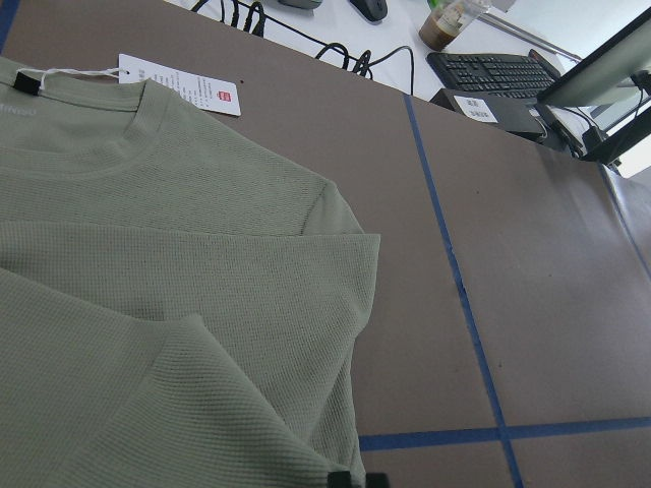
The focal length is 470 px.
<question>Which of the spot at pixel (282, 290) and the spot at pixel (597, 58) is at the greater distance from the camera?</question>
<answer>The spot at pixel (597, 58)</answer>
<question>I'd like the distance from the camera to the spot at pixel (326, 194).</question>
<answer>About 40.7 cm</answer>
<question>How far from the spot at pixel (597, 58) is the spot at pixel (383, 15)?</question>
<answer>About 38.9 cm</answer>
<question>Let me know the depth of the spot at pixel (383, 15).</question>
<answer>About 88.4 cm</answer>
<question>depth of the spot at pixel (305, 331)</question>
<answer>About 33.5 cm</answer>
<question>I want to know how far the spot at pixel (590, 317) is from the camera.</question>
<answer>About 54.0 cm</answer>
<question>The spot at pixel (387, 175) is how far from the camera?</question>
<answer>About 48.4 cm</answer>
